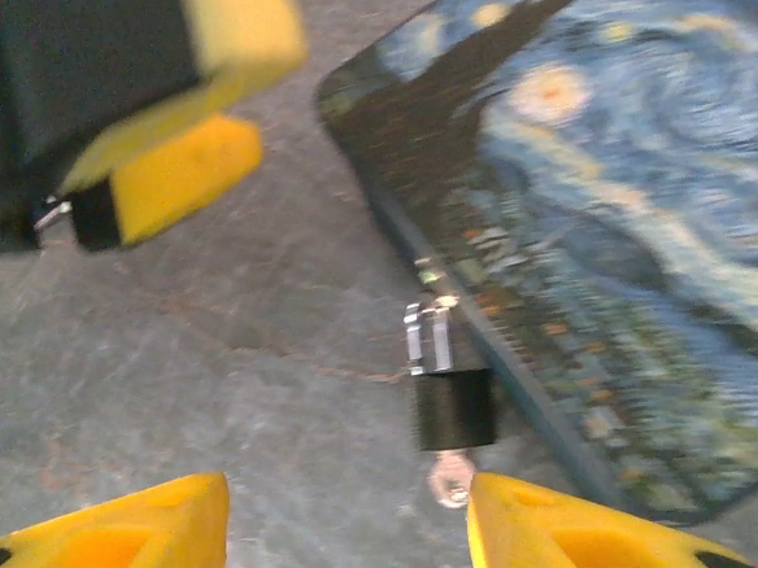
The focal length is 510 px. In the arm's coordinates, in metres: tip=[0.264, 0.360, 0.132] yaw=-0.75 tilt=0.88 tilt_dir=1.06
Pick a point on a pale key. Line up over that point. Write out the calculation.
Pale key: pixel (451, 483)
Going straight down, the gripper lands at: (430, 506)
Offset right in the picture ~ 0.008 m
Offset up in the picture ~ 0.009 m
Picture right, in the arm's axes = (cos(yaw), sin(yaw)) = (cos(-0.75), sin(-0.75)) = (0.732, -0.682)
Picture up, in the arm's axes = (-sin(yaw), cos(yaw)) = (0.682, 0.732)
Move = offset right * picture right + offset up * picture up = 0.008 * (0.732, -0.682) + 0.009 * (0.682, 0.732) = (0.012, 0.001) m
New position = tip + move = (0.264, 0.360) + (0.012, 0.001) = (0.276, 0.361) m
Length of the move = sqrt(0.012**2 + 0.001**2) = 0.012 m
Lined up before the move (within 0.02 m)? 0.012 < 0.02, so yes
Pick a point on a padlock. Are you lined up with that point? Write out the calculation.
Padlock: pixel (453, 405)
Going straight down, the gripper lands at: (430, 506)
Offset right in the picture ~ 0.013 m
Offset up in the picture ~ 0.034 m
Picture right, in the arm's axes = (cos(yaw), sin(yaw)) = (cos(-0.75), sin(-0.75)) = (0.732, -0.682)
Picture up, in the arm's axes = (-sin(yaw), cos(yaw)) = (0.682, 0.732)
Move = offset right * picture right + offset up * picture up = 0.013 * (0.732, -0.682) + 0.034 * (0.682, 0.732) = (0.033, 0.016) m
New position = tip + move = (0.264, 0.360) + (0.033, 0.016) = (0.297, 0.376) m
Length of the move = sqrt(0.033**2 + 0.016**2) = 0.037 m
Lined up (within 0.02 m)? 0.037 >= 0.02, so no
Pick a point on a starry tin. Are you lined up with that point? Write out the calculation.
Starry tin: pixel (602, 169)
Going straight down, the gripper lands at: (430, 506)
Offset right in the picture ~ 0.064 m
Offset up in the picture ~ 0.087 m
Picture right, in the arm's axes = (cos(yaw), sin(yaw)) = (cos(-0.75), sin(-0.75)) = (0.732, -0.682)
Picture up, in the arm's axes = (-sin(yaw), cos(yaw)) = (0.682, 0.732)
Move = offset right * picture right + offset up * picture up = 0.064 * (0.732, -0.682) + 0.087 * (0.682, 0.732) = (0.106, 0.020) m
New position = tip + move = (0.264, 0.360) + (0.106, 0.020) = (0.370, 0.380) m
Length of the move = sqrt(0.106**2 + 0.020**2) = 0.108 m
Lined up (within 0.02 m)? 0.108 >= 0.02, so no
